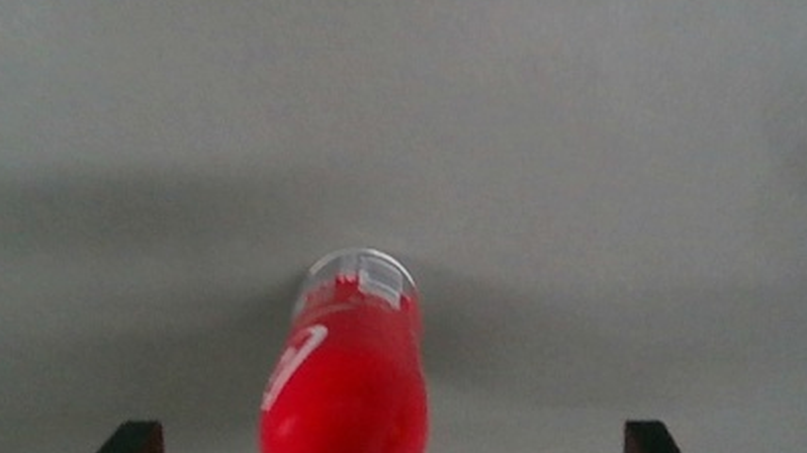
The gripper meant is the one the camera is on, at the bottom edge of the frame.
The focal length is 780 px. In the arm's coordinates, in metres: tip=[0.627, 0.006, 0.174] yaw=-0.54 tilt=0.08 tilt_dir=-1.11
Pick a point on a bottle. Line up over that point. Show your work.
Bottle: pixel (344, 433)
Where the gripper would land: (385, 227)
Error right in the image ≈ -0.011 m
Error up in the image ≈ -0.021 m
Image right, in the arm's axes = (cos(yaw), sin(yaw)) = (cos(-0.54), sin(-0.54)) = (0.858, -0.514)
Image up, in the arm's axes = (-sin(yaw), cos(yaw)) = (0.514, 0.858)
Move = error right * image right + error up * image up = -0.011 * (0.858, -0.514) + (-0.021) * (0.514, 0.858) = (-0.020, -0.012) m
Target = tip + move = (0.627, 0.006) + (-0.020, -0.012) = (0.607, -0.006) m
Distance to move = sqrt((-0.020)^2 + (-0.012)^2) = 0.023 m
Lined up to begin with (within 0.02 m)? 0.023 >= 0.02, so no
